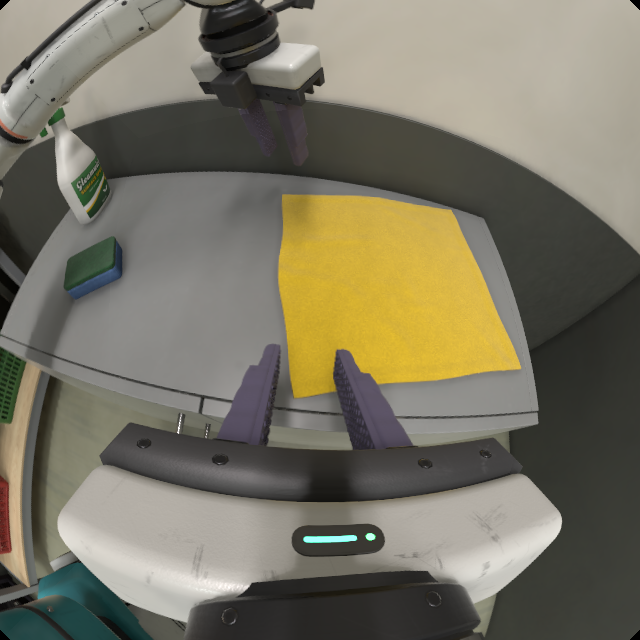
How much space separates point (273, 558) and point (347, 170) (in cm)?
50.9

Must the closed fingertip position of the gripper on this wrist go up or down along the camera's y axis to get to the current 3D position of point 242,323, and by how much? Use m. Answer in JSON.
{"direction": "up", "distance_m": 0.028}

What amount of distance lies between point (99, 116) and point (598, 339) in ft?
5.406

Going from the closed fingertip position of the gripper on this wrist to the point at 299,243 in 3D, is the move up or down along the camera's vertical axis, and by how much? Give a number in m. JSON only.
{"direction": "up", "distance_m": 0.138}

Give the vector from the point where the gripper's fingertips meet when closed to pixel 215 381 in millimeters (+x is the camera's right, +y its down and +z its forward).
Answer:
(-101, 33, 59)

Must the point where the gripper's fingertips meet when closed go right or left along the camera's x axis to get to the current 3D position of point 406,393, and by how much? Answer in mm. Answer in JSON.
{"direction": "right", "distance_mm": 107}

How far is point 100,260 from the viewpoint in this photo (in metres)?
0.280

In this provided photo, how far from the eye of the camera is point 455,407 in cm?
28.1

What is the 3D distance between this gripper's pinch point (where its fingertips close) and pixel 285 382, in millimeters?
81

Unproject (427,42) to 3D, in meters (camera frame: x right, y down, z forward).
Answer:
(0.151, -0.389, 0.208)

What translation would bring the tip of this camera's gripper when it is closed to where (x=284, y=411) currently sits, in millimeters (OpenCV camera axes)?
(-26, 62, 56)

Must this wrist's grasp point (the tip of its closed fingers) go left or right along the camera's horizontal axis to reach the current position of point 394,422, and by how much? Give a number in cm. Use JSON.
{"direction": "right", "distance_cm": 4.2}

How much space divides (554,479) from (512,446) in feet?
1.123

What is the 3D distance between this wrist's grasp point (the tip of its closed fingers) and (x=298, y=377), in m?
0.075

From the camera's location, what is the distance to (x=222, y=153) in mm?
403

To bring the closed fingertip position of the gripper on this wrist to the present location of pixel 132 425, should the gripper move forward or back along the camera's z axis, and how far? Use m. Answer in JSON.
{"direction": "back", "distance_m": 0.139}

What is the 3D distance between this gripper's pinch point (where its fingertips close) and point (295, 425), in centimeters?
9.2

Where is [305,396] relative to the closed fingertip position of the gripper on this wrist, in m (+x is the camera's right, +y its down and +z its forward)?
(-0.005, 0.046, 0.059)

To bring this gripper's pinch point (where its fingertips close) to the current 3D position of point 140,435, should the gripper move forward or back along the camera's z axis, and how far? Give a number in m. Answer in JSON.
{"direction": "back", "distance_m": 0.143}

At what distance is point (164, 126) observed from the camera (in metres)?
0.337
